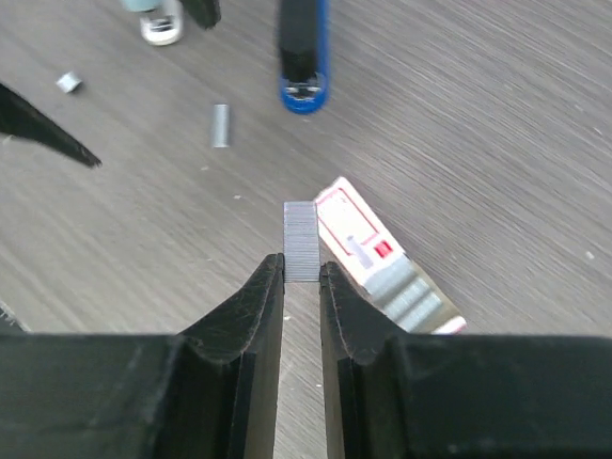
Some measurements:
**I'm wondering how far point [144, 277] is from point [388, 358].
1: 0.524 meters
2: 0.934 meters
3: 0.294 meters
4: 0.165 meters**
3: 0.294 meters

**Estimate the camera's range to point [388, 358].
1: 0.190 meters
2: 0.040 meters
3: 0.087 meters**
2: 0.040 meters

**distance from camera to point [247, 52]?
1: 0.329 meters
2: 0.229 meters
3: 0.159 meters**
1: 0.329 meters

**Estimate the distance between the camera and point [104, 223].
1: 0.184 meters
2: 0.315 meters**
2: 0.315 meters

**Depth estimate for point [185, 266], please.
1: 1.419 meters
2: 0.304 meters
3: 0.656 meters**
2: 0.304 meters

**In this picture, how far from the camera is point [375, 251]?
1: 0.570 meters
2: 0.282 meters**
2: 0.282 meters

**How far is point [144, 277] from where the picture was taken?
1: 0.666 meters
2: 0.305 meters**
2: 0.305 meters

